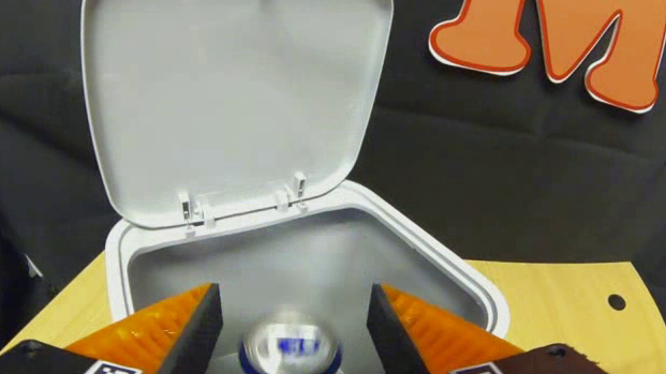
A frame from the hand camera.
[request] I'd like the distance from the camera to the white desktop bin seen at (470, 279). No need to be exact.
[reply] 0.21 m
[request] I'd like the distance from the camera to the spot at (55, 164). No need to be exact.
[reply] 0.50 m
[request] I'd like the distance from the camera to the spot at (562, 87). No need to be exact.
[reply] 0.35 m
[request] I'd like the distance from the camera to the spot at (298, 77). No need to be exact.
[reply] 0.22 m
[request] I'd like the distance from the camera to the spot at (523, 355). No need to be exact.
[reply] 0.08 m
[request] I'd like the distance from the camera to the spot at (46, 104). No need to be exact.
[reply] 0.40 m
